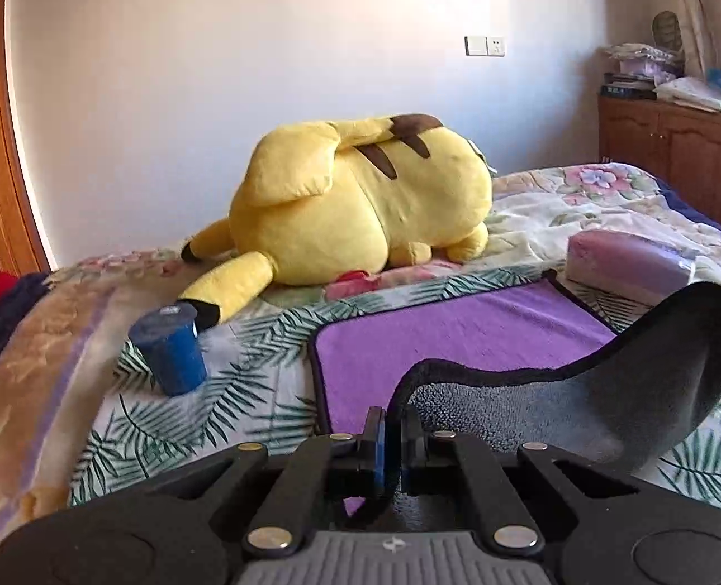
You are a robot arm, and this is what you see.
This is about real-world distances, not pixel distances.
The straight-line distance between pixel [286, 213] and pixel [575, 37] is 171.2 centimetres.
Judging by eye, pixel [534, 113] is 155.2 centimetres from the camera.
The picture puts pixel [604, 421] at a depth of 18.3 centimetres.
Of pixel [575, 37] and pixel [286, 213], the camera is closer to pixel [286, 213].
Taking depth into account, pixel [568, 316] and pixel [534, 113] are 151.1 centimetres apart.
